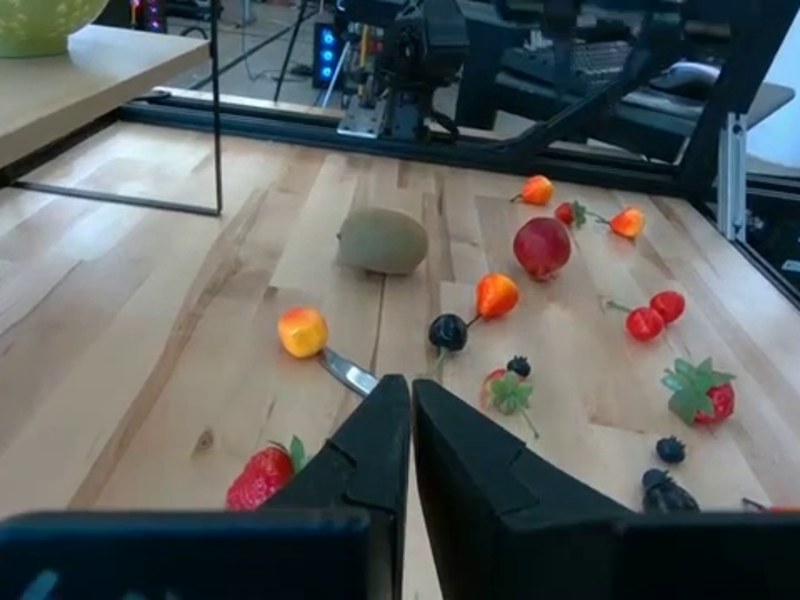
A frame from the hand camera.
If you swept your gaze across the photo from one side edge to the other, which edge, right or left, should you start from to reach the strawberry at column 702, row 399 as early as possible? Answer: Right
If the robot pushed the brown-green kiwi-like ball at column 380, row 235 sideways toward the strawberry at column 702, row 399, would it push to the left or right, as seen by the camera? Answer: Right
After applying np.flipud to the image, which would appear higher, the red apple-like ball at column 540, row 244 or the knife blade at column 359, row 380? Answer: The knife blade
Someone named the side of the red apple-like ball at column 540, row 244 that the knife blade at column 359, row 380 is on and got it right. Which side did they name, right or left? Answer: Left
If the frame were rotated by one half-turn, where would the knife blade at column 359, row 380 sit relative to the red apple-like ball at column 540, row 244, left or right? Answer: Right
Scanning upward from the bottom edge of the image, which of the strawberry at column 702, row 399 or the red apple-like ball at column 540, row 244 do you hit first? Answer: The strawberry
